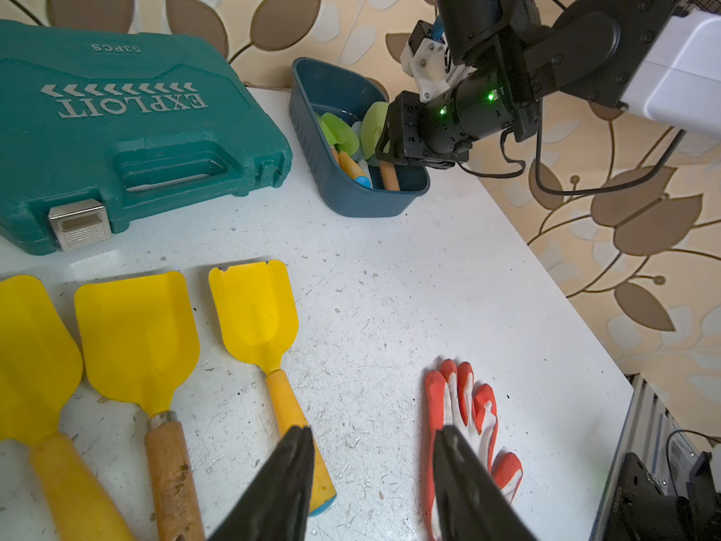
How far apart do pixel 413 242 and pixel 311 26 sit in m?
0.354

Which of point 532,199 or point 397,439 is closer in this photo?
point 397,439

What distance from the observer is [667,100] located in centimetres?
19.4

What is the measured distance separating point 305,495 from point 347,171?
0.367 m

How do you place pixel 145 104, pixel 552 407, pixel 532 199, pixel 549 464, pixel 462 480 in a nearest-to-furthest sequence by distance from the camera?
pixel 462 480 → pixel 145 104 → pixel 549 464 → pixel 552 407 → pixel 532 199

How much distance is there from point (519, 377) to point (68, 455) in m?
0.462

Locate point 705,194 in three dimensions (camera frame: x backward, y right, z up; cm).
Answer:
(-46.4, 56.3, 11.6)

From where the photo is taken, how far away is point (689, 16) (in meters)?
0.175

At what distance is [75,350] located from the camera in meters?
0.218

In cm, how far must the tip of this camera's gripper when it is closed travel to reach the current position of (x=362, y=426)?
21.1

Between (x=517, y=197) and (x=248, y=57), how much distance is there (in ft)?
1.951

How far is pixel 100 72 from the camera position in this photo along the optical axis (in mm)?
281

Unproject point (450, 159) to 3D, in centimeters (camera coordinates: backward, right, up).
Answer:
(-36.0, 10.9, 12.6)

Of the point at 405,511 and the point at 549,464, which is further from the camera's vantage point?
the point at 549,464

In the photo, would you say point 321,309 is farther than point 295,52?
No

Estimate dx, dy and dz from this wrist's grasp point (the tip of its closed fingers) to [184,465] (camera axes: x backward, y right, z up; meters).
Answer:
(-0.109, -0.120, -0.070)

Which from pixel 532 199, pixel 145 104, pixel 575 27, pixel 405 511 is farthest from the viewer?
pixel 532 199

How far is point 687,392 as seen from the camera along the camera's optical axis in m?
0.536

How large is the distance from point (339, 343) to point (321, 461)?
0.356ft

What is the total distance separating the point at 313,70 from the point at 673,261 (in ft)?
2.253

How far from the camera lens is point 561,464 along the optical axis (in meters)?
0.373

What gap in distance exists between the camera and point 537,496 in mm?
334

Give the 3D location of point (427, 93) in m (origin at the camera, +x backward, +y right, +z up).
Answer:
(-0.337, 0.077, 0.187)

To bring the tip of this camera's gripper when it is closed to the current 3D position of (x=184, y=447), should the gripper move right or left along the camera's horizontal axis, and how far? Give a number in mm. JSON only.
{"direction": "left", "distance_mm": 124}

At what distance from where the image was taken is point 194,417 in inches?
9.32

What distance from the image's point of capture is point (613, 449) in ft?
1.415

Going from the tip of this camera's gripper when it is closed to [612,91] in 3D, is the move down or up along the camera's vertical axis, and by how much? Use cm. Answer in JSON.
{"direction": "up", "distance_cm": 17.1}
